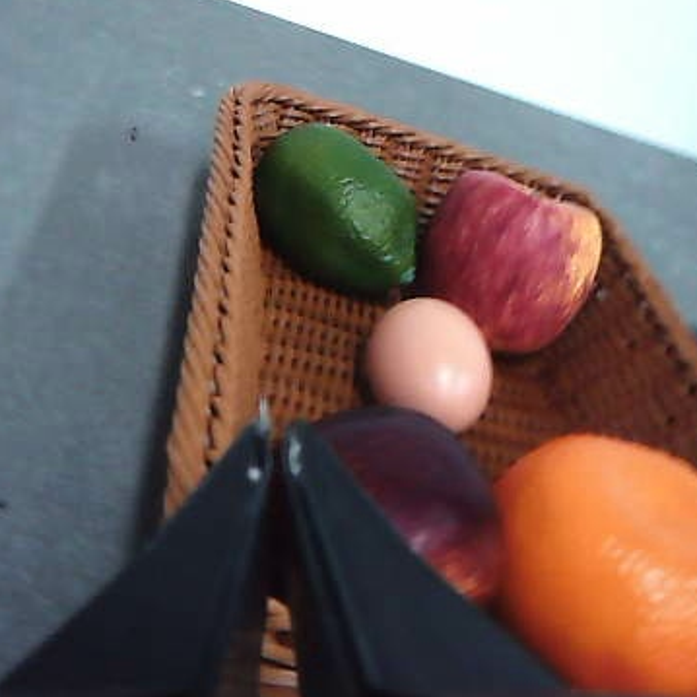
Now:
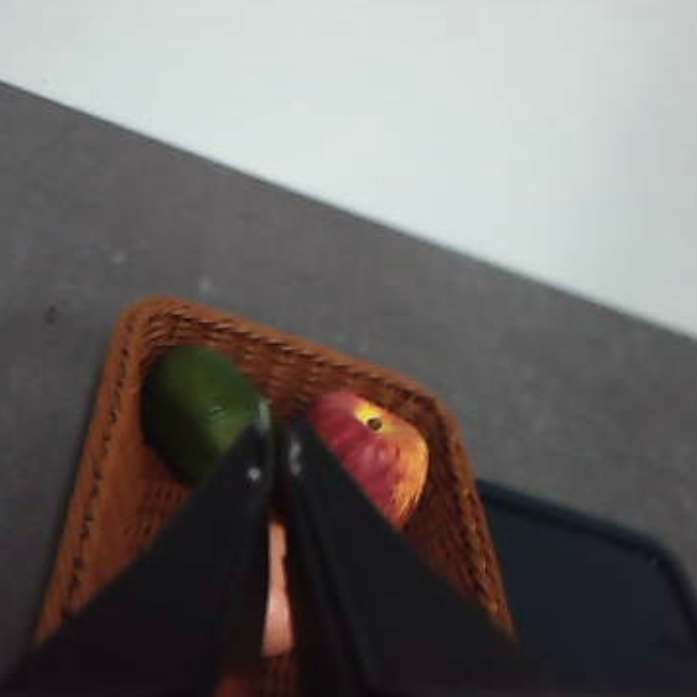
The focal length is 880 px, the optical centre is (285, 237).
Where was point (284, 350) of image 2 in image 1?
[408, 141]
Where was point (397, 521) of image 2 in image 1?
[570, 302]
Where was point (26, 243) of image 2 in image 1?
[96, 73]
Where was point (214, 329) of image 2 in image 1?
[327, 118]
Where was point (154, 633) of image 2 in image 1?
on the gripper
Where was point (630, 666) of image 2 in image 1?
out of view
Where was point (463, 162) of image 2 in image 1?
[559, 5]
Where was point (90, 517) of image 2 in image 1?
[224, 259]
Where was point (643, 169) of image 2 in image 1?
out of view
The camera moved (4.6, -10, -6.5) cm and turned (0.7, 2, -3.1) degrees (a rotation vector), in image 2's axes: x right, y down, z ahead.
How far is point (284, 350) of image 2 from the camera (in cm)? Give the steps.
Same point in image 1: (408, 141)
Lens distortion: small
Corrected for the turn = (408, 141) rotated by (-0.7, -2, 3.1) degrees = (381, 158)
Shift in y = 158 − 350 = -192 px
Pixels from centre = 158 − 237 = -79 px
Depth = (focal length × move down − pixels from centre × move ahead) ÷ shift = (880 × (-10) − (-79) × (-6.5)) ÷ (-192) = (-8800 − 513.5) ÷ (-192) = -9313.5 ÷ (-192) = 48.5 cm
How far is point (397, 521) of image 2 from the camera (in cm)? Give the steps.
Same point in image 1: (570, 302)
Lens distortion: small
Corrected for the turn = (570, 302) rotated by (-0.7, -2, 3.1) degrees = (533, 326)
Shift in y = 326 − 521 = -195 px
Pixels from centre = 326 − 237 = 89 px
Depth = (focal length × move down − pixels from centre × move ahead) ÷ shift = (880 × (-10) − 89 × (-6.5)) ÷ (-195) = (-8800 − (-578.5)) ÷ (-195) = -8221.5 ÷ (-195) = 42.2 cm
